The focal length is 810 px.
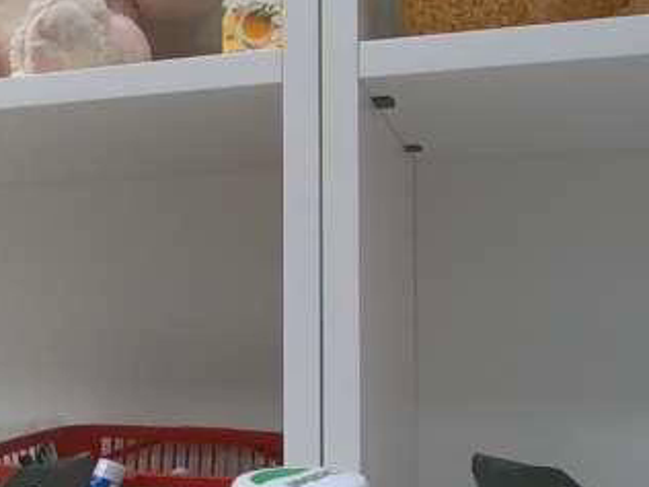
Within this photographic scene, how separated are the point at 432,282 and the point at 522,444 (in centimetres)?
13.7

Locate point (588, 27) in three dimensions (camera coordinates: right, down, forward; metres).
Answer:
(0.117, -0.096, 0.378)

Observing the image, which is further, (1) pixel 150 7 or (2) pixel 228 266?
(2) pixel 228 266

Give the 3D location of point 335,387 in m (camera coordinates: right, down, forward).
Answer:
(0.005, 0.070, 0.389)

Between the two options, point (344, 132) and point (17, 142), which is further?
point (17, 142)

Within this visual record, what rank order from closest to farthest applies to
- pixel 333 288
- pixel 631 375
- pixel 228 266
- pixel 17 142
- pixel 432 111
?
pixel 333 288 → pixel 432 111 → pixel 17 142 → pixel 631 375 → pixel 228 266

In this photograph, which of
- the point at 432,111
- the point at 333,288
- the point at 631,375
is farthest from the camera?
the point at 631,375

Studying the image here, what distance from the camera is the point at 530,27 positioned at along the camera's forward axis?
38.4 cm

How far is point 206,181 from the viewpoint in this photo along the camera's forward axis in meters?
0.67

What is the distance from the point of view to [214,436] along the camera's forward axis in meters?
0.63

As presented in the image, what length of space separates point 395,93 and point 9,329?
17.49 inches

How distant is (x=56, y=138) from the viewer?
52.0 cm

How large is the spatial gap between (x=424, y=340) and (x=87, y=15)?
339 mm

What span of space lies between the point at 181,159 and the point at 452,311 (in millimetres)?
235

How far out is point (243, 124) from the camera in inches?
19.40

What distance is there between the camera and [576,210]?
1.989ft

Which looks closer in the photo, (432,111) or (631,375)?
(432,111)

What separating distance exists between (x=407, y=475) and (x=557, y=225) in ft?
0.70

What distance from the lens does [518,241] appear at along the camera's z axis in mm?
614

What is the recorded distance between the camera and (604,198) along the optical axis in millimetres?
603

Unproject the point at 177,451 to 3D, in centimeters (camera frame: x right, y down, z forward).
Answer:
(-12.0, 17.0, 64.3)

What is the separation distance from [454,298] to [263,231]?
160 millimetres

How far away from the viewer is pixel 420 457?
619mm
